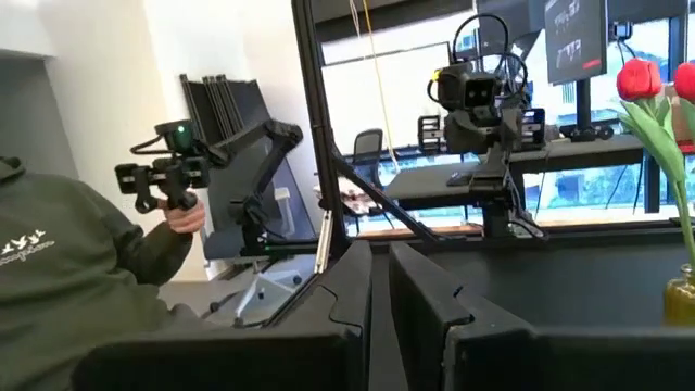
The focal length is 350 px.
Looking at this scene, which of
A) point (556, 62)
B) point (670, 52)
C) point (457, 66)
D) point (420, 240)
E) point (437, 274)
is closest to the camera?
point (437, 274)

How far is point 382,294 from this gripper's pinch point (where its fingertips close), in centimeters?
52.1

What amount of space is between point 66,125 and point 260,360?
3924 mm

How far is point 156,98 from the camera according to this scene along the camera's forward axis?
274.7cm

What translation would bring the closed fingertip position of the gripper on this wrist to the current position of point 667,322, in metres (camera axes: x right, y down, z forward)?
(0.319, 0.115, 0.259)

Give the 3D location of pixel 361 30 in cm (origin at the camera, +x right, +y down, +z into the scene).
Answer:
(5.9, -160.5, 342.4)

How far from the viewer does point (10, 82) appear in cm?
291.3

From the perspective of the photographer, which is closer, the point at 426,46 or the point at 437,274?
the point at 437,274

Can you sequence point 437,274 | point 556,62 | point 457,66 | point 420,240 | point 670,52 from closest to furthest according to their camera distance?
point 437,274 < point 457,66 < point 420,240 < point 556,62 < point 670,52

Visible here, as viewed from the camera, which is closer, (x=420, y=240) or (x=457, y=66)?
(x=457, y=66)

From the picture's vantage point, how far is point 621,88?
0.386m

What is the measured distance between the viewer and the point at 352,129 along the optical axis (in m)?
3.437

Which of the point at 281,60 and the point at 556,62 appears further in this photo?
the point at 281,60

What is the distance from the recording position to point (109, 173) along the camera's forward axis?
3012 millimetres

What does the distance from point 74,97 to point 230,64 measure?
1.318 meters

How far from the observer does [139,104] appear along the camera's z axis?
2.798 metres

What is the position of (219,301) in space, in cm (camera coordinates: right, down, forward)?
(-101.8, 79.9, 263.9)

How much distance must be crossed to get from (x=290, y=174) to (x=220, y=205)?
1.078m

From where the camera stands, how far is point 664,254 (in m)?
0.592

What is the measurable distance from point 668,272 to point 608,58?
61.8 centimetres

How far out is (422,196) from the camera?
108.9 centimetres

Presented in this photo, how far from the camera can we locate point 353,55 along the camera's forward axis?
3.488 m

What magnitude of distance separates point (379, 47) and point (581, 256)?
126.68 inches

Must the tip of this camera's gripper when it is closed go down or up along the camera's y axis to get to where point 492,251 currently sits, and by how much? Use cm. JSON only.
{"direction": "down", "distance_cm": 9.6}

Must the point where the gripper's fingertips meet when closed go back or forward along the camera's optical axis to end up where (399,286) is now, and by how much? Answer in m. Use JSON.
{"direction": "back", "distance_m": 0.020}

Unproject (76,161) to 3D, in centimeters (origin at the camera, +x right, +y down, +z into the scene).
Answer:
(-245.1, -29.9, 306.3)

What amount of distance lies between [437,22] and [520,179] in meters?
2.828
